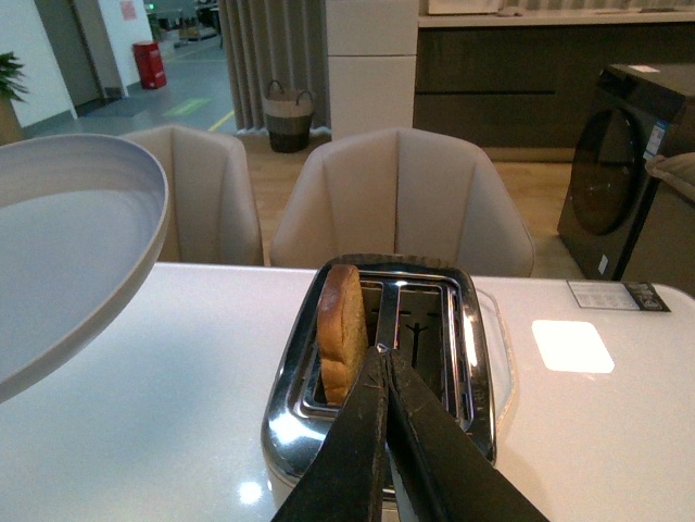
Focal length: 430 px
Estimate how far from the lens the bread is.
304 mm

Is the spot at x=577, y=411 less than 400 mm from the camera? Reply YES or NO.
NO

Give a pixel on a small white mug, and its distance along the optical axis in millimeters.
not visible

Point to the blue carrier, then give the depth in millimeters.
not in the image

